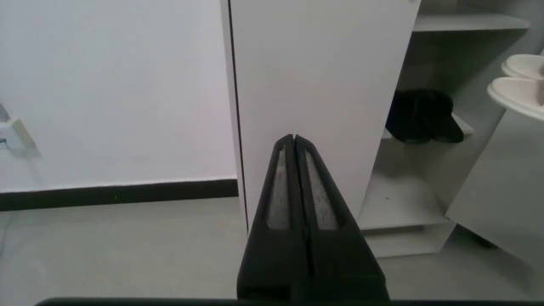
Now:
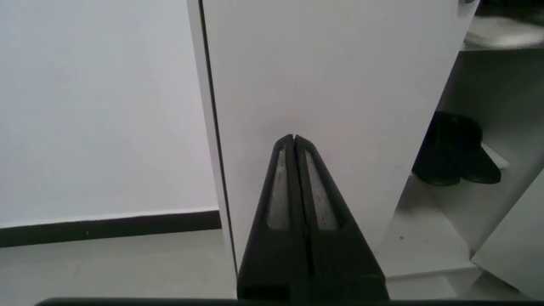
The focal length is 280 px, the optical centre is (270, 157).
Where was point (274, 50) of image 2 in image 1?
[282, 26]
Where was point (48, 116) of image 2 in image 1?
[91, 90]
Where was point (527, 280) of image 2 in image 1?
[486, 226]
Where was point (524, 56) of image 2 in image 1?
[482, 40]
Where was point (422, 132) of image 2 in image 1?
[393, 92]
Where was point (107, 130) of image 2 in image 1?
[138, 103]
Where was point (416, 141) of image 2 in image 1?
[388, 100]
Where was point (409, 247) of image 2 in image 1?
[393, 206]
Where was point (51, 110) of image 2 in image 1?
[94, 86]
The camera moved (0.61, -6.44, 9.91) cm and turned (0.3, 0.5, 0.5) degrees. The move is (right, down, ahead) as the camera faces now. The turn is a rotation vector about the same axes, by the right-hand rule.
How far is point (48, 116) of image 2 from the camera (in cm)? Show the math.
In image 1: (91, 90)
Lens distortion: small
Without the rotation = (91, 90) rotated by (-0.3, -0.5, -0.5) degrees = (87, 93)
Parallax in x = 87 − 48 = 39 px
Pixels from centre = 87 − 270 = -183 px
Depth = (focal length × move right − pixels from centre × move ahead) / parallax = (280 × 0.61 − (-183) × 9.91) / 39 = (170.8 − (-1813.53)) / 39 = 1984.33 / 39 = 50.9 cm
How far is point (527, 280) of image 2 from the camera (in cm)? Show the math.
In image 1: (486, 226)
Lens distortion: small
Without the rotation = (486, 226) rotated by (-0.3, -0.5, -0.5) degrees = (483, 225)
Parallax in y = 225 − 280 = -55 px
Pixels from centre = 225 − 157 = 68 px
Depth = (focal length × move down − pixels from centre × move ahead) / parallax = (280 × (-6.44) − 68 × 9.91) / (-55) = (-1803.2 − 673.88) / (-55) = -2477.08 / (-55) = 45.0 cm
